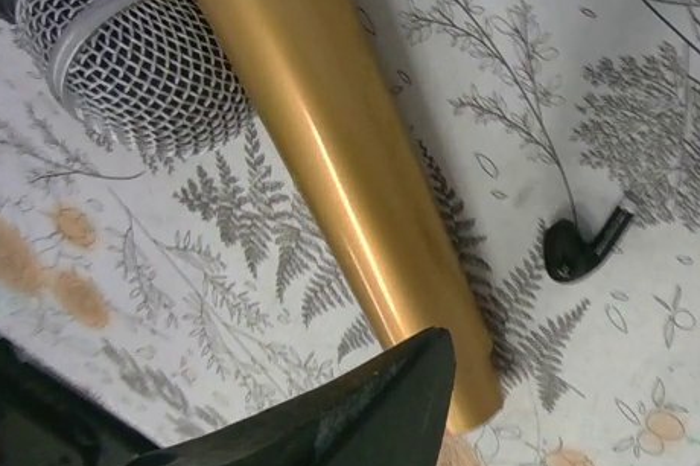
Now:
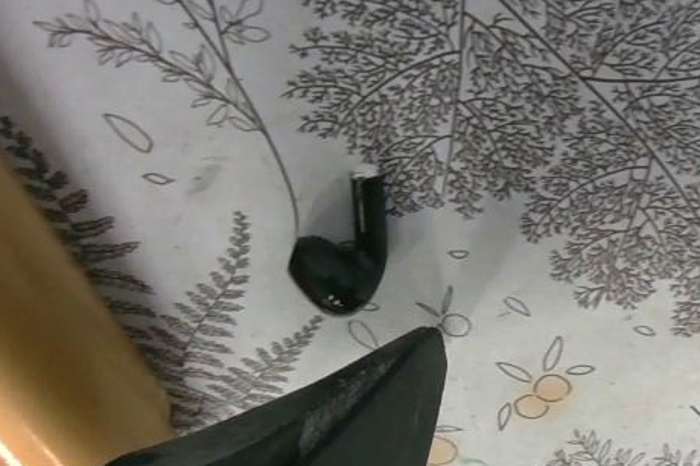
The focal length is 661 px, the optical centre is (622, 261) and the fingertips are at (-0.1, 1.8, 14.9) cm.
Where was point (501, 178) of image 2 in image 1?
out of view
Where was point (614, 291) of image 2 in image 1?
out of view
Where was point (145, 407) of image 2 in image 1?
[480, 353]
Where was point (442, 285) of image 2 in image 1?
[672, 284]
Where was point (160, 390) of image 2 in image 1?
[490, 341]
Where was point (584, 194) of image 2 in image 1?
out of view
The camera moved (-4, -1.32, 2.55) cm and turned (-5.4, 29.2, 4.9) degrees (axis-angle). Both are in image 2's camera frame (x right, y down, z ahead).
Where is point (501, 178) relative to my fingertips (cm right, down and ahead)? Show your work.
Match in image 1: out of view, so can't triangulate
Depth by eye ≈ 13.7 cm
Right of the camera = (x - centre x) × depth / focal length = (501 - 622) × 13.7 / 661 = -2.5 cm
Down from the camera = (y - centre y) × depth / focal length = (178 - 261) × 13.7 / 661 = -1.7 cm
Offset = (right, down, depth) - fingertips = (-2.5, -1.7, 13.7) - (-0.1, 1.8, 14.9) = (-2.4, -3.5, -1.2) cm
Between the fingers? no
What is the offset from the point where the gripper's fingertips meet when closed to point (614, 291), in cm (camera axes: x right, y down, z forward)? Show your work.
Match in image 1: out of view, so can't triangulate
Depth by eye ≈ 15.8 cm
Right of the camera = (x - centre x) × depth / focal length = (614 - 622) × 15.8 / 661 = -0.2 cm
Down from the camera = (y - centre y) × depth / focal length = (291 - 261) × 15.8 / 661 = 0.7 cm
Offset = (right, down, depth) - fingertips = (-0.2, 0.7, 15.8) - (-0.1, 1.8, 14.9) = (-0.1, -1.1, 0.9) cm
Between the fingers? maybe
